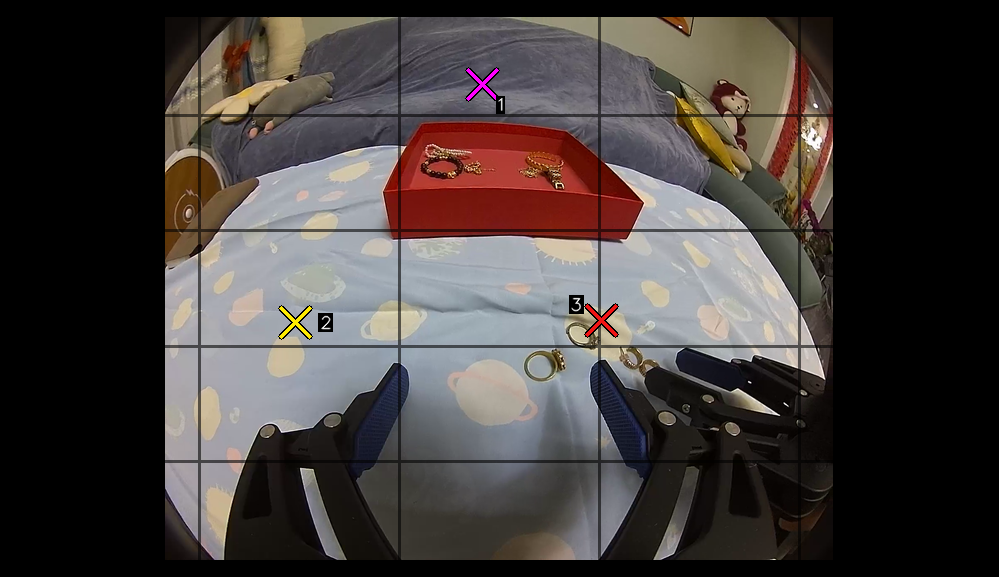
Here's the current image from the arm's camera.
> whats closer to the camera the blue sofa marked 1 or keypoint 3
Of the blue sofa marked 1 and keypoint 3, the one in front from the camera's view is keypoint 3.
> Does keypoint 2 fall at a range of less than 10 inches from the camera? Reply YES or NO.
YES
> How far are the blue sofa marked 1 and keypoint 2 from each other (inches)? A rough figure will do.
Going straight from the blue sofa marked 1 to keypoint 2 covers 46 inches.
